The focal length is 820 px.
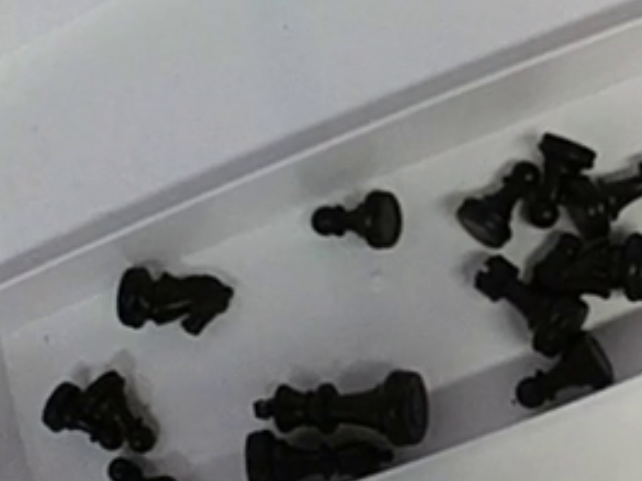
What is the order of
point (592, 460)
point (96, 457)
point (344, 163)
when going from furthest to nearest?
1. point (96, 457)
2. point (344, 163)
3. point (592, 460)

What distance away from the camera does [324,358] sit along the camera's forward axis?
224mm

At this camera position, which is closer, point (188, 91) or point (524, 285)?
point (524, 285)

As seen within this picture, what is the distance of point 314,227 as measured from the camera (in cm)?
22.6

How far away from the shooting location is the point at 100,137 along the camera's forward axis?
0.266 meters

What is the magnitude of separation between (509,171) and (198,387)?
0.354 feet

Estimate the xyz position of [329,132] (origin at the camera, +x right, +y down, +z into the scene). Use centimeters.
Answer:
(0.2, -3.2, 24.0)

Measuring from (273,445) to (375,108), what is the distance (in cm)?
10.0

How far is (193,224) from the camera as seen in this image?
0.228 m

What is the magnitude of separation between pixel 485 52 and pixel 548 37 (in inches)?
0.74

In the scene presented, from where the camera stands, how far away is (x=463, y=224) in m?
0.214

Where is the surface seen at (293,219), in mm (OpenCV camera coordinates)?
(-8, -6, 235)

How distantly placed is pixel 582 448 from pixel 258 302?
0.320 feet

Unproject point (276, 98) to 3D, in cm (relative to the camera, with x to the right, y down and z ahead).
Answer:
(-1.4, -4.3, 24.7)

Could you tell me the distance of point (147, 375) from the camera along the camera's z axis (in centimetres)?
24.1

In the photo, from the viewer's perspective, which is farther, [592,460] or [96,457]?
[96,457]

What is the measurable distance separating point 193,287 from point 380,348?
56 mm

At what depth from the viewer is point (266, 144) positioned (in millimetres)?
245

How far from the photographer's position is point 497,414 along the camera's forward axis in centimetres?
20.6

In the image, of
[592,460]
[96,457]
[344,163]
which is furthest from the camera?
[96,457]

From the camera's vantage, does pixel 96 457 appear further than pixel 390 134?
Yes

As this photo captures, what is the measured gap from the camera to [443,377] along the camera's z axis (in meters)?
0.212

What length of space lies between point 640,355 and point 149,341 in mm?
140
